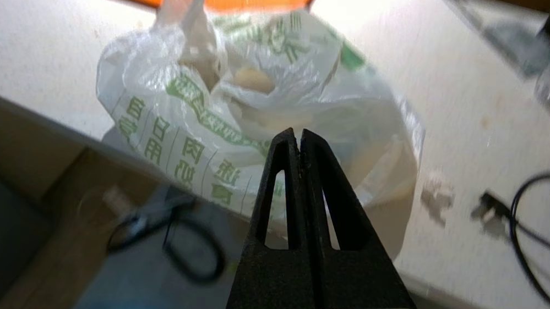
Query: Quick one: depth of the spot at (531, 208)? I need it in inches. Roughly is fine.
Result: about 18 inches
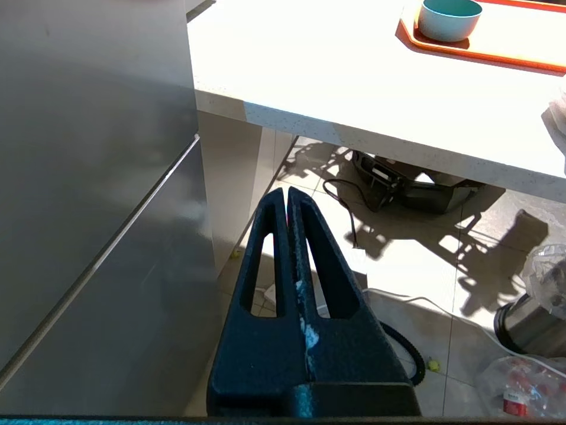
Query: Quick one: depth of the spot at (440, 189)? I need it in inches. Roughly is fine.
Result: about 55 inches
